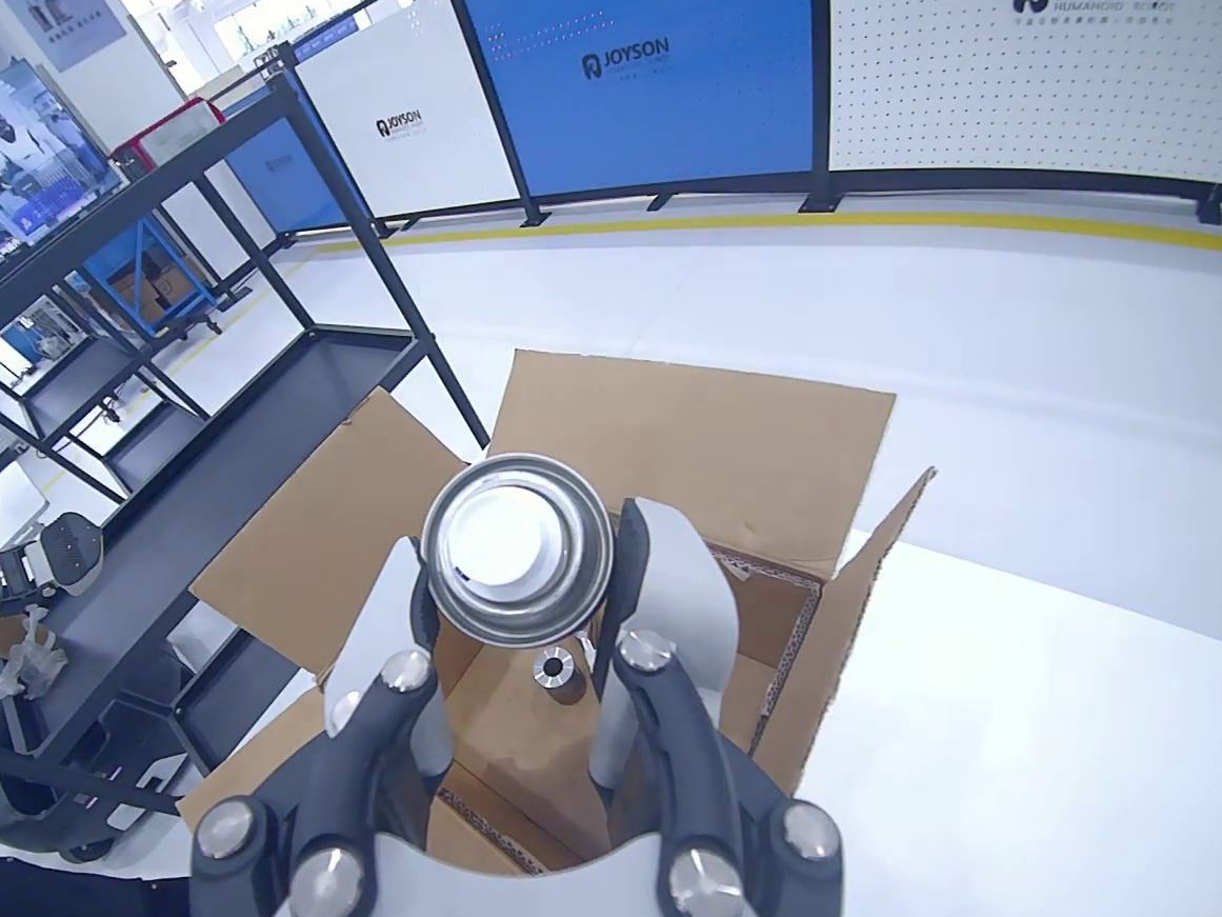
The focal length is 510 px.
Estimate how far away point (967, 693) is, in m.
0.38
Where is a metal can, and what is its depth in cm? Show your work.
Position in the image: (516, 543)
Opposite edges: (516, 454), (516, 648)
Span in the image = 648 - 454 = 194 px
Real span ≈ 4.1 cm
Depth = focal length · real span / span in the image = 510 · 4.1 / 194 = 10.8 cm
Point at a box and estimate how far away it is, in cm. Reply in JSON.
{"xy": [763, 462], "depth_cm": 32.6}
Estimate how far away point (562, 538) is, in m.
0.10
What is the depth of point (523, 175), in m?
2.61
